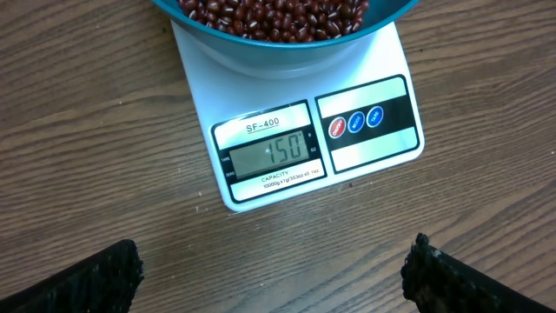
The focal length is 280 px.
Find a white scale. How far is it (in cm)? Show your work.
Pixel: (304, 131)
Edge pixels: (199, 120), (406, 62)
Size in the image = sqrt((406 - 199)**2 + (120 - 62)**2) = 215 px
Real size ~ 15.2 cm
Distance from the camera = focal length * real size / size in the image = 280 * 15.2 / 215 = 19.8 cm
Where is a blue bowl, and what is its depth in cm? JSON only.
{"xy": [319, 50], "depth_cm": 12.4}
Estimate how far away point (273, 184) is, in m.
0.195
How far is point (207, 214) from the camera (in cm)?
20.6
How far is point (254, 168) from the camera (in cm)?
19.3
